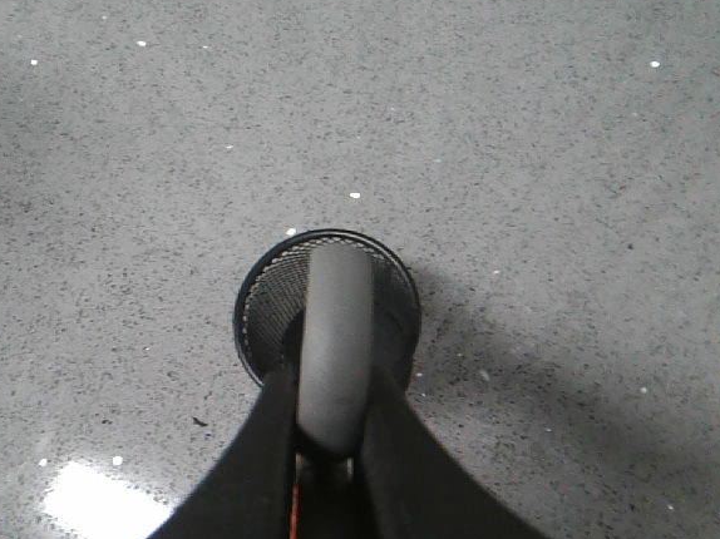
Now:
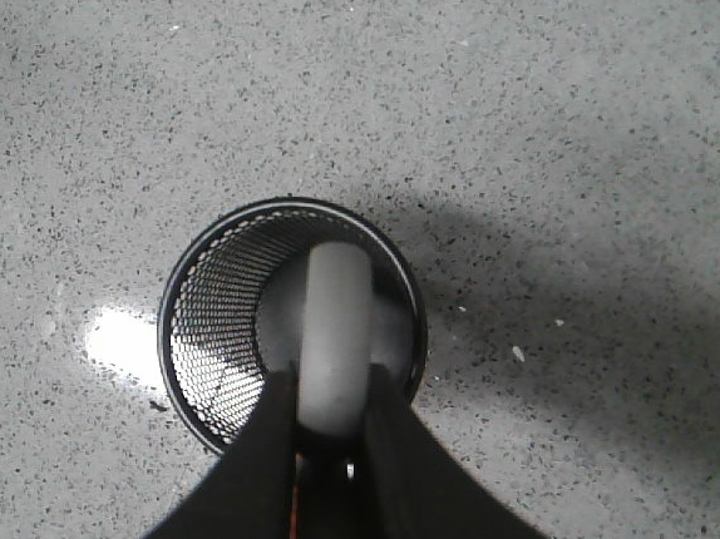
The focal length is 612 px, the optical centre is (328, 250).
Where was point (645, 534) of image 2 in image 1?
[588, 512]
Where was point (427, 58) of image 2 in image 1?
[411, 169]
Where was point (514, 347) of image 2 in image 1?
[481, 370]
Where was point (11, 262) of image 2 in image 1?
[91, 309]
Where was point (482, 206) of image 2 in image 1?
[453, 268]
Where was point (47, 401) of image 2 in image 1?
[109, 418]
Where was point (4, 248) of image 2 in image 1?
[86, 299]
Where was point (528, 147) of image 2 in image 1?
[484, 228]
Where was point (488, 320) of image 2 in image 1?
[461, 349]
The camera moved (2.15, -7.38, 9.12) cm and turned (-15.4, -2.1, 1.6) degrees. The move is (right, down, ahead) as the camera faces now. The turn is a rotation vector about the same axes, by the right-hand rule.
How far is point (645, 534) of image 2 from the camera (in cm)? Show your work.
In image 1: (588, 512)
Lens distortion: small
Corrected for the turn = (588, 512) rotated by (15.4, 2.1, -1.6) degrees = (600, 329)
Disparity in y = 329 - 534 = -205 px
Pixels from centre = 329 - 250 = 79 px
Depth = (focal length × move down - pixels from centre × move ahead) / disparity = (612 × (-7.38) - 79 × 9.12) / (-205) = (-4516.56 - 720.48) / (-205) = -5237.04 / (-205) = 25.5 cm
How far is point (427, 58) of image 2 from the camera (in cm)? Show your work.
In image 1: (411, 169)
Lens distortion: small
Corrected for the turn = (411, 169) rotated by (15.4, 2.1, -1.6) degrees = (437, -13)
Disparity in y = -13 - 58 = -71 px
Pixels from centre = -13 - 250 = -263 px
Depth = (focal length × move down - pixels from centre × move ahead) / disparity = (612 × (-7.38) - (-263) × 9.12) / (-71) = (-4516.56 - (-2398.56)) / (-71) = -2118 / (-71) = 29.8 cm
